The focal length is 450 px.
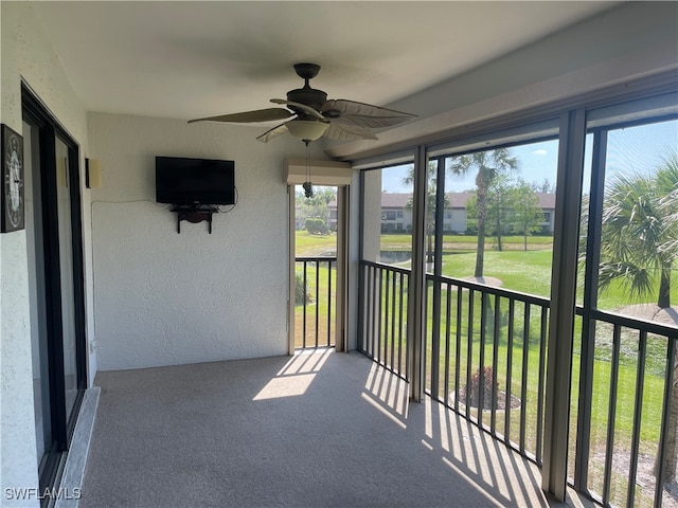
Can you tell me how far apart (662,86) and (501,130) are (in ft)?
2.97

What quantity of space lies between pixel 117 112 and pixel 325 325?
9.16 ft

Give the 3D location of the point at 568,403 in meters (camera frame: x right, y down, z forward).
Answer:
(1.13, 0.74, 2.24)

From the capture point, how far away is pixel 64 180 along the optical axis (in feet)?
9.34

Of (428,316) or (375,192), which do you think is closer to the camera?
(428,316)

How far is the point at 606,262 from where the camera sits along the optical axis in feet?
7.01

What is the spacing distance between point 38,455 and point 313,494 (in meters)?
1.27

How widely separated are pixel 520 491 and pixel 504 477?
0.13 metres

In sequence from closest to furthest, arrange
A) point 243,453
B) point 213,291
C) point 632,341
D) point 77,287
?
point 632,341
point 243,453
point 77,287
point 213,291

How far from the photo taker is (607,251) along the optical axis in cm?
213

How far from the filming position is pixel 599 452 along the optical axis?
2.28 m

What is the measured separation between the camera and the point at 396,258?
4.06 m

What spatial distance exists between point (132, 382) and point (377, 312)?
2221 mm

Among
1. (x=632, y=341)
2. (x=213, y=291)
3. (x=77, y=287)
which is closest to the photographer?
(x=632, y=341)

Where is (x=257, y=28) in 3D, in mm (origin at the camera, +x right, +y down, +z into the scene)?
(-349, -975, 1961)

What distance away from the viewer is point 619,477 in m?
2.20

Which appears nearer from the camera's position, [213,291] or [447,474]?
[447,474]

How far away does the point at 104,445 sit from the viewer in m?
2.71

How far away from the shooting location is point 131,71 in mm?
2613

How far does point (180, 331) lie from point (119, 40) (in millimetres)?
2676

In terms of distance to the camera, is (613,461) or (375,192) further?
(375,192)

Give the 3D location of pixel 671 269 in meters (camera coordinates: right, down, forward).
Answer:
(1.37, 0.06, 1.88)

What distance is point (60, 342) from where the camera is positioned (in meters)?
2.39
